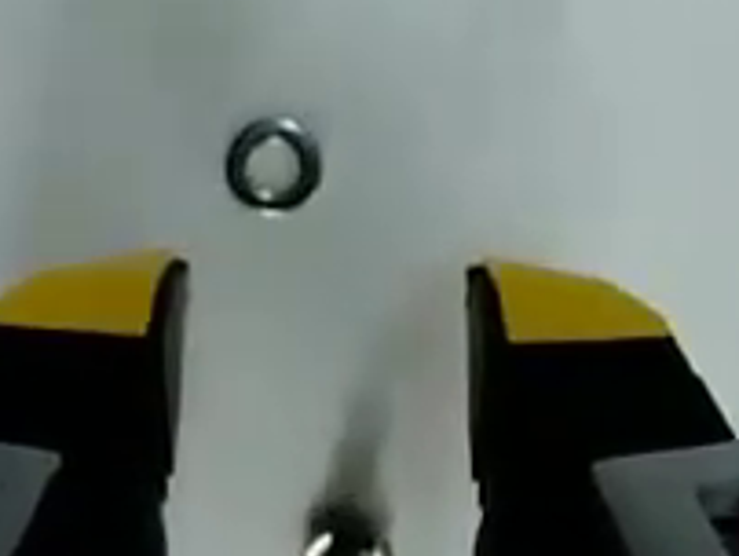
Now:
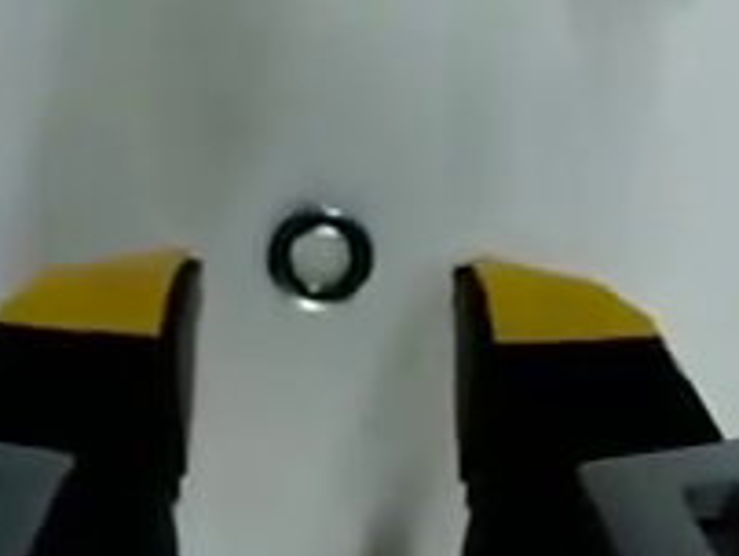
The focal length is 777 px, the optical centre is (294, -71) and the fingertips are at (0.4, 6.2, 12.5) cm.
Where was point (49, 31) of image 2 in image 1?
out of view
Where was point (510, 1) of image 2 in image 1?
out of view
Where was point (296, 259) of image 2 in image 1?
[251, 170]
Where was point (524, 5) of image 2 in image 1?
out of view
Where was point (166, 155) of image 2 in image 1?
[134, 91]
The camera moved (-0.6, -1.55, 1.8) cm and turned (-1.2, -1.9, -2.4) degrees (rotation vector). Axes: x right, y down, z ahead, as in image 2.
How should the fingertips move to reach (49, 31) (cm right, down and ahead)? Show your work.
Same point in image 1: out of view, so can't triangulate
Depth ~ 14.4 cm
Right of the camera ~ -4.7 cm
Down from the camera ~ 2.0 cm
From the fingertips = (right, down, depth) - fingertips = (-4.7, 2.0, 14.4) - (0.4, 6.2, 12.5) = (-5.1, -4.2, 1.9) cm
Between the fingers? no
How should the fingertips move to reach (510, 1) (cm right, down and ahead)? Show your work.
Same point in image 1: out of view, so can't triangulate
Depth ~ 14.2 cm
Right of the camera ~ 4.1 cm
Down from the camera ~ 1.4 cm
From the fingertips = (right, down, depth) - fingertips = (4.1, 1.4, 14.2) - (0.4, 6.2, 12.5) = (3.7, -4.8, 1.7) cm
Between the fingers? no
